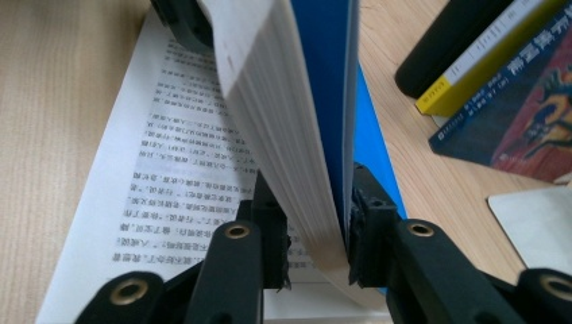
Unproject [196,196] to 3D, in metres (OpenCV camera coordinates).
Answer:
(-0.051, 0.019, 0.168)

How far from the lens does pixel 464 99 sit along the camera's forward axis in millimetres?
272

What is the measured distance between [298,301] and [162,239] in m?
0.079

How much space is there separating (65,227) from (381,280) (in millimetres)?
144

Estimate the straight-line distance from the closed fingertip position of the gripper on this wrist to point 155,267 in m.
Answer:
0.080

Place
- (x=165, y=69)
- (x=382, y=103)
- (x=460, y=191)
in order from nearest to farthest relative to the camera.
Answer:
1. (x=165, y=69)
2. (x=460, y=191)
3. (x=382, y=103)

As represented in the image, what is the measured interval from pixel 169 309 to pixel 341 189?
0.047m

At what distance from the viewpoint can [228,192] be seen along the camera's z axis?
17.6cm

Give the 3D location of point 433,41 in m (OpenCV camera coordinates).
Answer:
(0.134, -0.110, 0.263)

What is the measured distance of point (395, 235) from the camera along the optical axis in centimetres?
7.1

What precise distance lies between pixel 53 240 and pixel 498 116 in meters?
0.304

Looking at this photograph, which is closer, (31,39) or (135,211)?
(135,211)

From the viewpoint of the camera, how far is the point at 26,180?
0.145 meters

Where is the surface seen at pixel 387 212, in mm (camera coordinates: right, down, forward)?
(26, 13, 75)

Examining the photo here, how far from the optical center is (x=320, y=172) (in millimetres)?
67

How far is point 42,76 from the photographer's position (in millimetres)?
179

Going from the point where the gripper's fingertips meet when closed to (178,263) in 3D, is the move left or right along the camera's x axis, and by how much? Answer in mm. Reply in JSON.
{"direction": "left", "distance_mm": 59}

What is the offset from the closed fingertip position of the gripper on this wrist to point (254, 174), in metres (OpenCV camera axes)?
(-0.029, -0.001, 0.076)

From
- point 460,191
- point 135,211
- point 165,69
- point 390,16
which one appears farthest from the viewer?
point 390,16

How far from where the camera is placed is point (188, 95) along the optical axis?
205 millimetres

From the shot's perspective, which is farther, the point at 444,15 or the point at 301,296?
the point at 444,15

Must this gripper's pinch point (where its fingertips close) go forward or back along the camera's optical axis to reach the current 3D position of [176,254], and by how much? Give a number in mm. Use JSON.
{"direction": "forward", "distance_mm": 30}

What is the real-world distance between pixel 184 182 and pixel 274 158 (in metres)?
0.119

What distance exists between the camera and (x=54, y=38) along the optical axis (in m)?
0.197

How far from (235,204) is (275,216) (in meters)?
0.099

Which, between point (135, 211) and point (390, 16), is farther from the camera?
point (390, 16)

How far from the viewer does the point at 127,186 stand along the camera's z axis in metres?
0.159
